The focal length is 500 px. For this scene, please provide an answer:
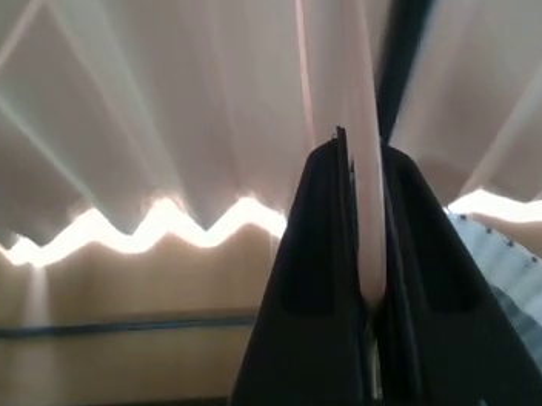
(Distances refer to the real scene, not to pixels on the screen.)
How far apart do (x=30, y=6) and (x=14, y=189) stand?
1.556 feet

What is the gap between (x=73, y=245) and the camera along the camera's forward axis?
3.569 ft

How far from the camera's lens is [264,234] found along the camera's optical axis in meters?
1.087

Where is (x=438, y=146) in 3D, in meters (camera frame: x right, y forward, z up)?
(0.337, 0.976, 0.113)

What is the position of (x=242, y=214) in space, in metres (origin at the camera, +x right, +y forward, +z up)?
(-0.058, 1.105, -0.024)

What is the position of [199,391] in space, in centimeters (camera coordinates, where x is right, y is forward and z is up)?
(-13.2, 98.7, -35.7)

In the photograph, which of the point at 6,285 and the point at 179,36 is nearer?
the point at 179,36

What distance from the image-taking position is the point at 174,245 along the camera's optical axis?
1084 millimetres

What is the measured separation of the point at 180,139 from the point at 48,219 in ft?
1.167

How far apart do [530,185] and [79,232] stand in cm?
98.8

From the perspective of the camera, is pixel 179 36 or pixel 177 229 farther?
pixel 177 229

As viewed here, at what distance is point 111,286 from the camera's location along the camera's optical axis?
41.63 inches

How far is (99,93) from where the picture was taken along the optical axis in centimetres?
73.7

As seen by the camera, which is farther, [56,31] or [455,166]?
[455,166]

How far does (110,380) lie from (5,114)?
531 mm

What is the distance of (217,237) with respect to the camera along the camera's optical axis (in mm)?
1088

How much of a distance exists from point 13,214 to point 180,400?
0.478 metres

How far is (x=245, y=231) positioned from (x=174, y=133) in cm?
30.8

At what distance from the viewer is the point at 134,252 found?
1.080 metres

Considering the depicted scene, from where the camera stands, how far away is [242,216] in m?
1.104

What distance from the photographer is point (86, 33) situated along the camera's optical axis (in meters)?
0.625
